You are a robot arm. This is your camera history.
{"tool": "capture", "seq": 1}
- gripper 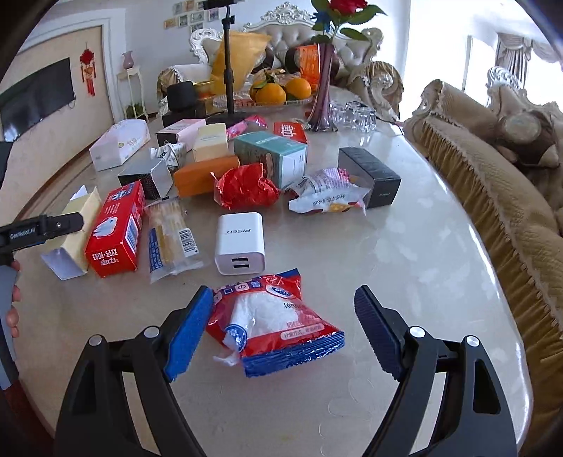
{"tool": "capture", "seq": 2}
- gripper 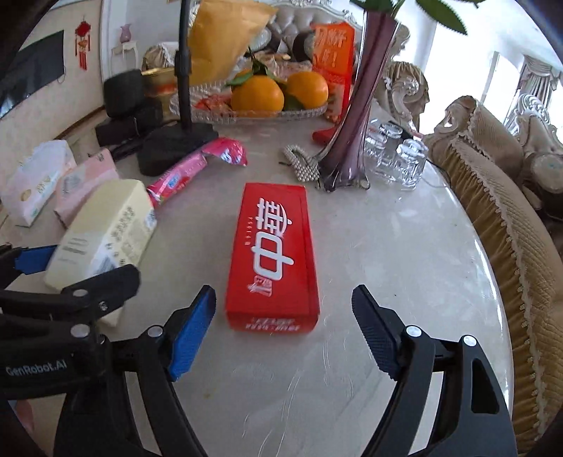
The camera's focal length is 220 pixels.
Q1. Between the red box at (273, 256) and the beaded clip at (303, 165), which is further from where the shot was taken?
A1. the beaded clip

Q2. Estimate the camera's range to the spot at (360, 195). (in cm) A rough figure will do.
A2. 22cm

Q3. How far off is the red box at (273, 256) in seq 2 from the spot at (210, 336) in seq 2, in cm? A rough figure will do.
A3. 6cm

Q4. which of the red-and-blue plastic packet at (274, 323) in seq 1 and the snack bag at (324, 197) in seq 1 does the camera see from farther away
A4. the snack bag

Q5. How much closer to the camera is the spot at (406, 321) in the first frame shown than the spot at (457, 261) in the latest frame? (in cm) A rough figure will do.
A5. 4cm

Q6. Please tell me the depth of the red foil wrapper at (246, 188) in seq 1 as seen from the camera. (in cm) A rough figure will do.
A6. 18cm

